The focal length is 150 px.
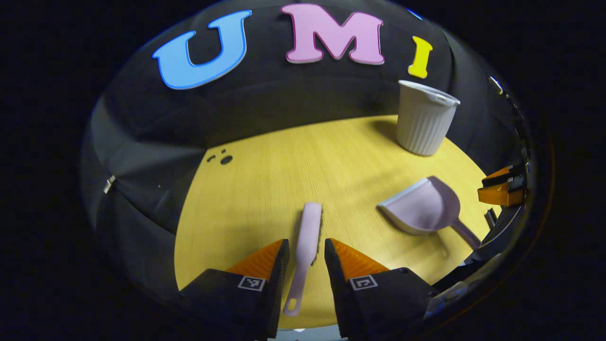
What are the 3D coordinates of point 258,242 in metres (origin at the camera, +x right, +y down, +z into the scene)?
(-0.099, 0.180, 0.298)

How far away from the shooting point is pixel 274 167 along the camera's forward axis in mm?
473

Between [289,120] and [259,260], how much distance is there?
0.579m

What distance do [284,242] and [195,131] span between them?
65.2 cm

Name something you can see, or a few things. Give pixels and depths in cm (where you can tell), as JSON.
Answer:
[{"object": "small lilac broom", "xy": [310, 221]}, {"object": "yellow wooden desktop", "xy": [255, 189], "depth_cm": 41.7}, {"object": "ribbed white garbage bin", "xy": [423, 118]}]

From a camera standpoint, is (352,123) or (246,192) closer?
(246,192)

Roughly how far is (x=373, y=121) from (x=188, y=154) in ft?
2.940

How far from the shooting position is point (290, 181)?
1.378 ft

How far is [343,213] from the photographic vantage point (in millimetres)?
325

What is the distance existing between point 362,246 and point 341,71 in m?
0.597

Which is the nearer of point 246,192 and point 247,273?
point 247,273

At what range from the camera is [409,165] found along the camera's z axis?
0.396 metres

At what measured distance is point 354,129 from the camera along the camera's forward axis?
1.885 ft

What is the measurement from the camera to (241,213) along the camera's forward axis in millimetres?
361

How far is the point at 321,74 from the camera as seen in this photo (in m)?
0.422

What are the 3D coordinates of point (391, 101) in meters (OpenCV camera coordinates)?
(0.398, -0.361, 0.524)

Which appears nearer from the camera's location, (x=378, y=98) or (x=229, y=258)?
(x=229, y=258)

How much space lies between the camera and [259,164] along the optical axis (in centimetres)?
49.7
